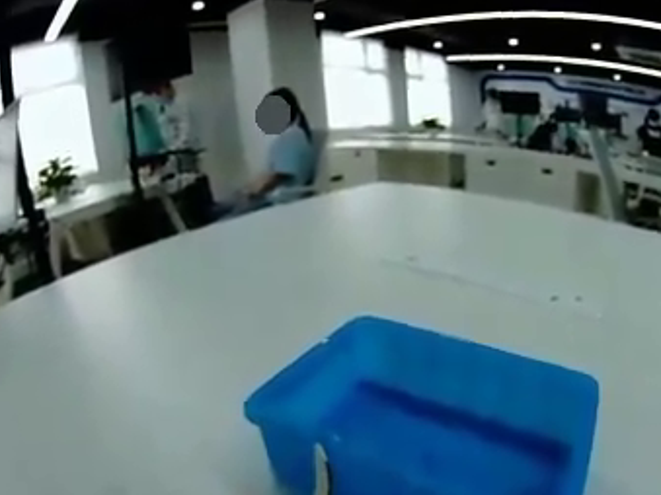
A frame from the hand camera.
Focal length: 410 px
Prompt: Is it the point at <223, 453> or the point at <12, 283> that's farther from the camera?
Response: point at <12, 283>

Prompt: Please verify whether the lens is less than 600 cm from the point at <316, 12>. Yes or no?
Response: yes

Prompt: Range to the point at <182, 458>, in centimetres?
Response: 22.4

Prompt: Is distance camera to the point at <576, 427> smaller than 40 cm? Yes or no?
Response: yes

